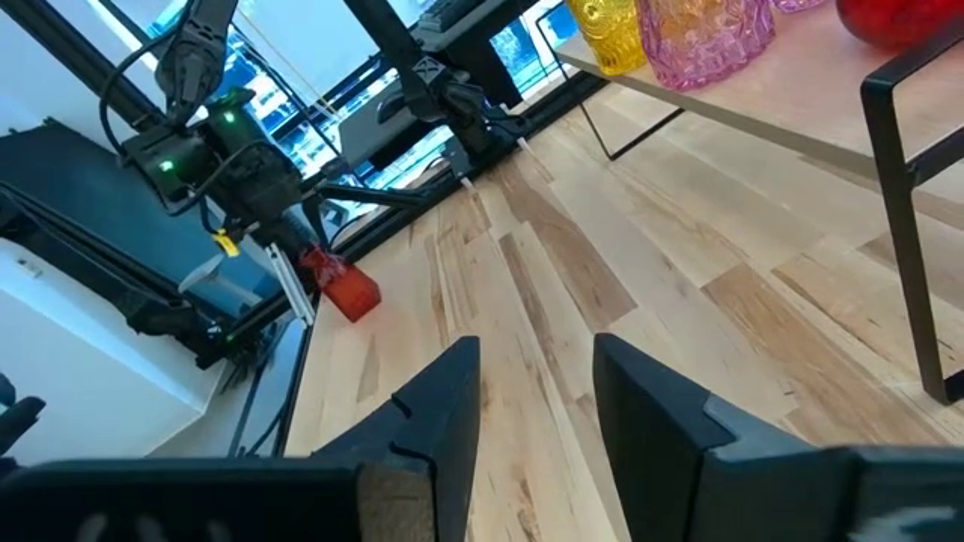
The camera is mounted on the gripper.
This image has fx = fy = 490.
Q1. Which half of the frame is the worse place to drop a tool that must not touch the red vase located at (892, 23), left or right?
A1. right

Q2. Should a rope on the red vase located at (892, 23) be pulled leftwards to centre it in the frame?
A2. yes

Q3. Placing a thin print of this photo face down on a lightbox and looking down through the paper, which side would the pink vase located at (704, 35) appear on: left or right?
A3. left

